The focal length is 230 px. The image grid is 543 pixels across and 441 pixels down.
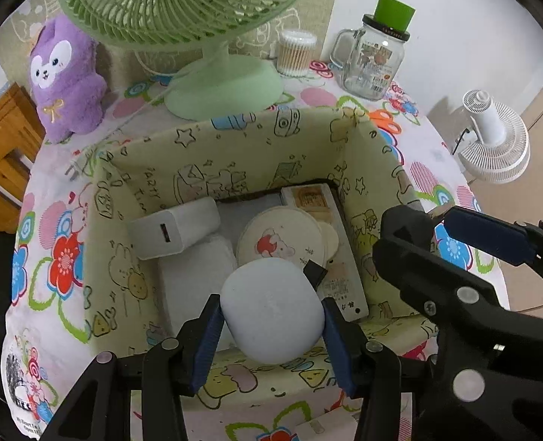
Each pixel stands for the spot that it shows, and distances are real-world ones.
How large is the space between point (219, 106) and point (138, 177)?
167 millimetres

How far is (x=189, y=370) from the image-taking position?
6.1cm

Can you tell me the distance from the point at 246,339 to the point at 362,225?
12.7 cm

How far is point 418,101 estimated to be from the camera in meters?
0.52

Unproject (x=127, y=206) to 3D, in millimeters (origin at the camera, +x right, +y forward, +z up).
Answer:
(-102, 140, 12)

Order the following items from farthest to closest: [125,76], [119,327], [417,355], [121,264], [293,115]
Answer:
[125,76], [417,355], [293,115], [121,264], [119,327]

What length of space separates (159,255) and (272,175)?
0.11 m

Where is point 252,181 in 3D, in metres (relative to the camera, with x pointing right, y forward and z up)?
(-0.016, 0.185, 0.032)

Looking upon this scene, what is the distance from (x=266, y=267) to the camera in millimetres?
112

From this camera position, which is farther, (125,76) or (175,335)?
(125,76)

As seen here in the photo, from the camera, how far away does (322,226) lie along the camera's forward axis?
170 millimetres

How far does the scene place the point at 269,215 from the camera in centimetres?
18.3

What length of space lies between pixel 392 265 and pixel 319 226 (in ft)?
0.29

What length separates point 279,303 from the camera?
100 mm

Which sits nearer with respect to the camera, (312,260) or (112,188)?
(112,188)

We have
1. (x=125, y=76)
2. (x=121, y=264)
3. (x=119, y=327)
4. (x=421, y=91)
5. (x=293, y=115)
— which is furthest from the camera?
(x=421, y=91)

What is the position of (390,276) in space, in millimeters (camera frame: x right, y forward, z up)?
(47, 80, -21)

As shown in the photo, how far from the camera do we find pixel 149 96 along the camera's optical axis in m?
0.29

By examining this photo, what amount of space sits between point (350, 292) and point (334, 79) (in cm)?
35.5

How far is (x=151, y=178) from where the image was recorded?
0.492 feet

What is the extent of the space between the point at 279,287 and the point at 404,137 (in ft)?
1.03

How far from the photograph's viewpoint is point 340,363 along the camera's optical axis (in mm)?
69

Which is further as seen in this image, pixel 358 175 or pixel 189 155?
pixel 358 175
